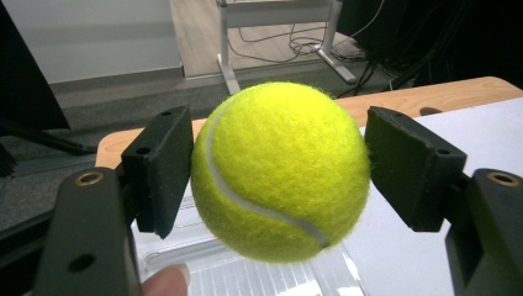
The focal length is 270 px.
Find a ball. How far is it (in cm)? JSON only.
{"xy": [280, 170], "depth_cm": 6.7}
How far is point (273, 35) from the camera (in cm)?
229.0
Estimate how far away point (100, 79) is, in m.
1.58
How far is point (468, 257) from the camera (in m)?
0.07
